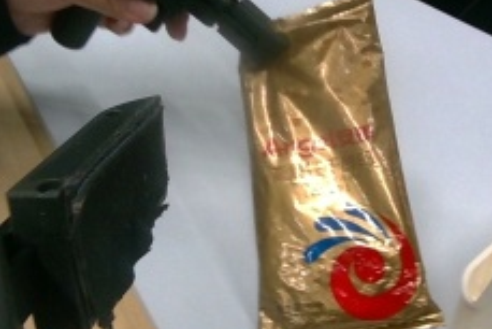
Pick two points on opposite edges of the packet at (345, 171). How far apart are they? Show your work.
True span: about 8.6 cm
Edges: (255, 192), (398, 160)
Span in pixels = sqrt((398 - 255)^2 + (192 - 160)^2) = 147 px
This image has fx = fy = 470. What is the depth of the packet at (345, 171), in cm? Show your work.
Distance from the camera = focal length * true span / span in pixels = 470 * 8.6 / 147 = 27.5 cm
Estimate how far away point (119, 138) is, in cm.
7.5
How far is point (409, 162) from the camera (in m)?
0.377
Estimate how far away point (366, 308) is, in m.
0.250
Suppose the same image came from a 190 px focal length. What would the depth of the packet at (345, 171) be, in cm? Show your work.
Distance from the camera = focal length * true span / span in pixels = 190 * 8.6 / 147 = 11.1 cm
